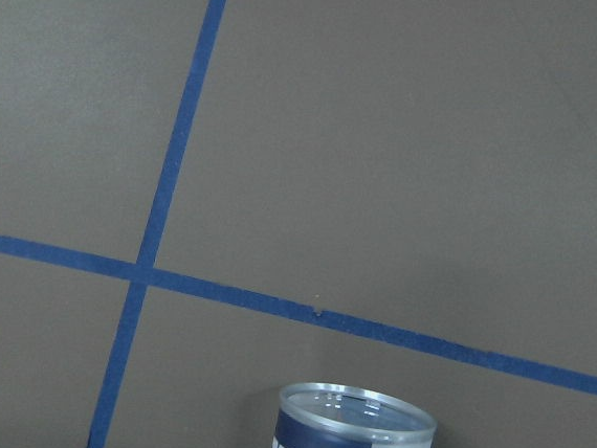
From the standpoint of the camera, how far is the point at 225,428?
0.272 meters

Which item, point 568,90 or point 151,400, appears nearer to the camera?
point 151,400

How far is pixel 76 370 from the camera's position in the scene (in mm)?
273

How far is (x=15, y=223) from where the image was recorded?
28.1cm

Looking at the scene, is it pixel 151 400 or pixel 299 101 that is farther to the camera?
pixel 299 101

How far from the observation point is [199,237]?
0.284m

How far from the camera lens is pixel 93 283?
279mm

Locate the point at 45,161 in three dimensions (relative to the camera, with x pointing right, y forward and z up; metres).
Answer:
(-0.148, 0.286, 0.037)

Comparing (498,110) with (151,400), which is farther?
(498,110)

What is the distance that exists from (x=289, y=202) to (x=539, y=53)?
18.5 centimetres

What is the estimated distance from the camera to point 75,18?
29.6 cm

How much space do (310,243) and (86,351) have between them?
14.0 cm

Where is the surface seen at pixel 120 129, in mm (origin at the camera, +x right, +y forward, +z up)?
(-105, 290, 56)

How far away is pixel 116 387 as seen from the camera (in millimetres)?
273

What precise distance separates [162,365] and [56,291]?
0.243 feet

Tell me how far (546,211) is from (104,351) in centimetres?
27.2

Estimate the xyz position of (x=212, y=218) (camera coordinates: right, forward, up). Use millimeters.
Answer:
(-51, 285, 3)

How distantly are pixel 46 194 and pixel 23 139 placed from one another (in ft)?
0.118

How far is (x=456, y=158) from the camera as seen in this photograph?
29.5 centimetres

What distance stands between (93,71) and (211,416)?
0.214m

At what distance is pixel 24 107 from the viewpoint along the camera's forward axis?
28.9 centimetres
